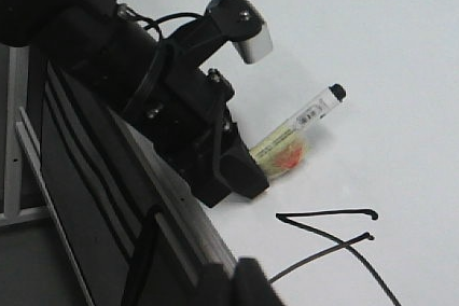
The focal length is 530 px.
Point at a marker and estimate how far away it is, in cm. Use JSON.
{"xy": [280, 152], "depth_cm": 42.3}
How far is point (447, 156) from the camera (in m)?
0.39
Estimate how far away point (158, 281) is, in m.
0.65
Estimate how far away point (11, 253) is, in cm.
131.5
